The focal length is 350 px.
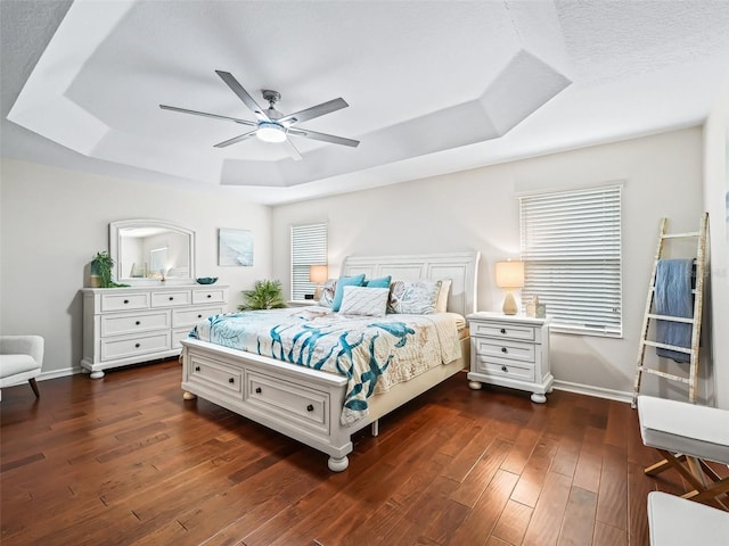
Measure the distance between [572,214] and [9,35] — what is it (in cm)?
459

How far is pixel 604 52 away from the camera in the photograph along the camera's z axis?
79.7 inches

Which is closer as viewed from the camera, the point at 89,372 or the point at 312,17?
the point at 312,17

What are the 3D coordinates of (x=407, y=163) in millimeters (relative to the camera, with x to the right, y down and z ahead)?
(502, -1292, 4059)

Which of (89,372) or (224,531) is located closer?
(224,531)

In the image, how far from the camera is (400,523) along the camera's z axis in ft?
5.65

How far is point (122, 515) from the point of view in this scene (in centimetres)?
178

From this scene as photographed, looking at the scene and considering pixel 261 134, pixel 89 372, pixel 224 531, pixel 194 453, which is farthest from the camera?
pixel 89 372

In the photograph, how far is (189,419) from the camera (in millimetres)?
2941

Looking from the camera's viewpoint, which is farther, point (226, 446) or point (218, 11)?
point (226, 446)

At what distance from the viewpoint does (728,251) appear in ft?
7.03

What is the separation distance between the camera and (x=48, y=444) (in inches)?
98.2

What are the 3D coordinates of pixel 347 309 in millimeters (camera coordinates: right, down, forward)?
(-182, 409, 3814)

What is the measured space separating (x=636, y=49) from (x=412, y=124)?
1969mm

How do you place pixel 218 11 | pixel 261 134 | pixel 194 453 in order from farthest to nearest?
pixel 261 134
pixel 194 453
pixel 218 11

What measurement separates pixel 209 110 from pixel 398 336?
273 centimetres

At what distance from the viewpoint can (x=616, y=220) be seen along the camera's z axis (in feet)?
11.1

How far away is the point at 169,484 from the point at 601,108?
4023 millimetres

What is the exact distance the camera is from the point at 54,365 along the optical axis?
13.6 ft

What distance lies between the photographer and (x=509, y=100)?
294 centimetres

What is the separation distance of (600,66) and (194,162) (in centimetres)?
444

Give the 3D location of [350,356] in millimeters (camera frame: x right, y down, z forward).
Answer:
(-95, 561, 2312)

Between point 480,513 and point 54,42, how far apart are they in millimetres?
3741
